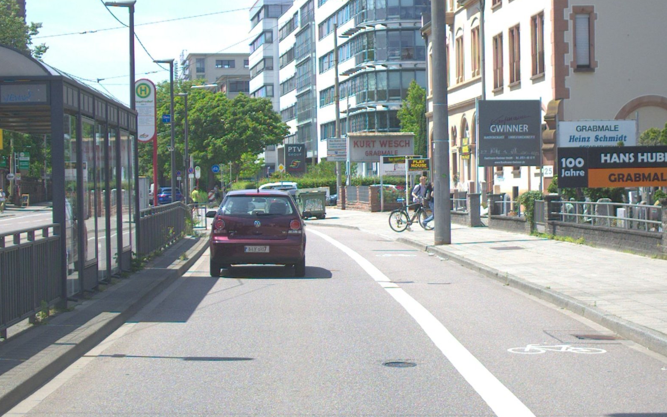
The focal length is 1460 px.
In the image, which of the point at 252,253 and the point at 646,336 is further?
the point at 252,253

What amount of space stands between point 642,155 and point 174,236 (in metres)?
12.4

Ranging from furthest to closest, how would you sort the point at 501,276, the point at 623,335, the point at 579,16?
the point at 579,16, the point at 501,276, the point at 623,335

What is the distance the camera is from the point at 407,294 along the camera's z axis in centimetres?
2091

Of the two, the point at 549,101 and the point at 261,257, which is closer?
the point at 261,257

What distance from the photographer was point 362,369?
12.5 m

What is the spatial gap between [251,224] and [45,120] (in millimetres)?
5353

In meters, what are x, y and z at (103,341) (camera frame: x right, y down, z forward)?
(-2.18, 1.25, 13.84)

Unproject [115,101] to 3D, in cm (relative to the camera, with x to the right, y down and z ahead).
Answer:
(-296, -144, 1989)

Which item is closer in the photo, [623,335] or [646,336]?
[646,336]

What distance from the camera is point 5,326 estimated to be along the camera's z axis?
1282cm

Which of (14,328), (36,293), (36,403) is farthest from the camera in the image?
(36,293)

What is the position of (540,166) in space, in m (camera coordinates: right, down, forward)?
(6.94, -1.39, 48.91)

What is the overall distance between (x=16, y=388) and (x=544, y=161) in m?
39.6

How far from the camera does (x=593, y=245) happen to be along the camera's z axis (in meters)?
31.7

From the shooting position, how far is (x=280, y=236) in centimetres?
2364

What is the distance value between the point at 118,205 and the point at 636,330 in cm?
828

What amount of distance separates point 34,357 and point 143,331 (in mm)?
3460

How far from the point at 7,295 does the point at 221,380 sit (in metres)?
2.35

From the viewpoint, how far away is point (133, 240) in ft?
71.8

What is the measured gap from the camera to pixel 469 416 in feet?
32.7

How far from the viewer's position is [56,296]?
15.2 meters

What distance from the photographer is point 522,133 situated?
160 feet
